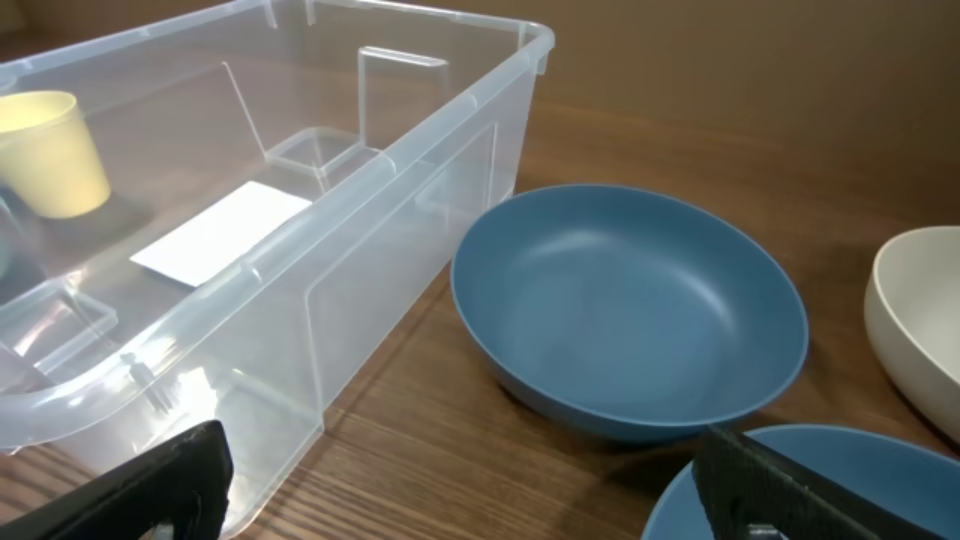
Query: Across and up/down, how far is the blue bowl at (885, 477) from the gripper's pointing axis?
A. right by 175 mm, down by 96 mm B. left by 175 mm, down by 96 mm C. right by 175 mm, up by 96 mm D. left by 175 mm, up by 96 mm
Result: A
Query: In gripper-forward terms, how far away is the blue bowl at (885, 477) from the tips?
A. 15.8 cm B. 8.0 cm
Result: B
